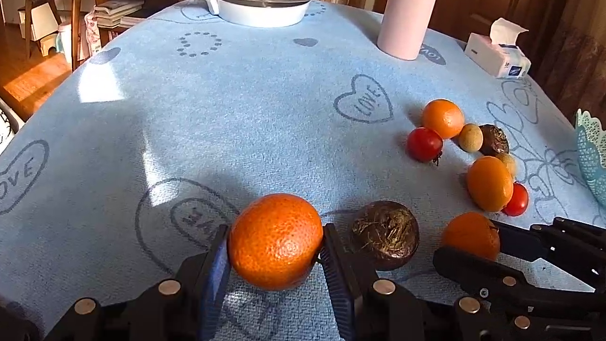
Operator: In a swap of the tomato @ (422, 143) and the orange @ (275, 237), is the orange @ (275, 237)'s trip across the image toward the left or right?
Robot: right
Operator: If the dark brown fruit @ (385, 230) and the orange @ (275, 237) traded places in a tray, with the dark brown fruit @ (385, 230) moving to where the orange @ (275, 237) is, which way in the image would the dark brown fruit @ (385, 230) move, left or right?
Robot: left
Operator: To centre the tomato @ (422, 143) in a zoomed-in view, which direction should the image itself be dragged, left or right?
Robot: left
Operator: In a coordinate system for this image where y increases upward, would the tomato @ (422, 143) get a lower y value than the dark brown fruit @ (385, 230)?
Robot: no
